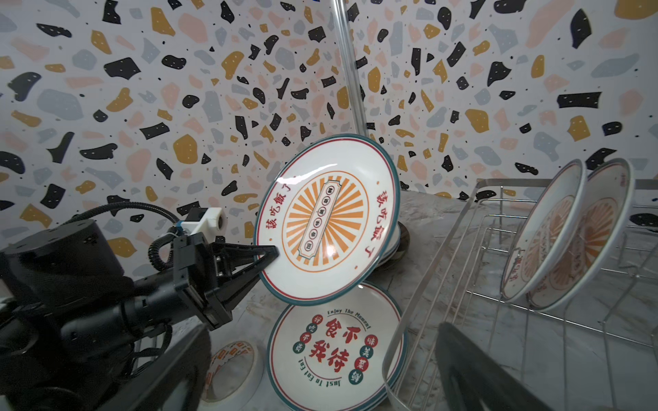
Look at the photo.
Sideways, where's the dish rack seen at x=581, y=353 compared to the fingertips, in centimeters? 28.8cm right
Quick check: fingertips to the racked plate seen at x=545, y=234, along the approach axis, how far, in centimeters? 18.4cm
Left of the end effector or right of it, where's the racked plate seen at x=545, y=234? right
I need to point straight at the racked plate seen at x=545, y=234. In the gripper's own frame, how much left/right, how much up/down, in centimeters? 28.9cm right; 8.0cm down
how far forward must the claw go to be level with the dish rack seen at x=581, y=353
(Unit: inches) 3.7in
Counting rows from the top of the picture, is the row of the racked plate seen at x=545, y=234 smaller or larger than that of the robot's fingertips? smaller
